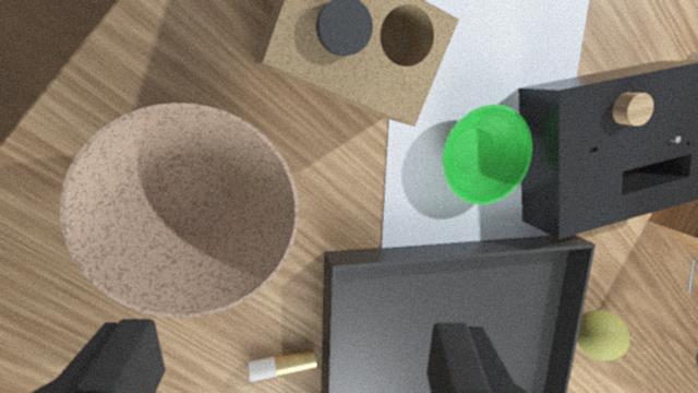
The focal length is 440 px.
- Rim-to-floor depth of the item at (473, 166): 26 millimetres
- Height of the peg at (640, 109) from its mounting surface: 16 millimetres
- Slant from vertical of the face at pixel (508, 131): 41°
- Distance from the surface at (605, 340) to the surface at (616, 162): 210 millimetres
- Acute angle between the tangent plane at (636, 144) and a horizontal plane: 0°
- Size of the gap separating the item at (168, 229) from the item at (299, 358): 115 millimetres
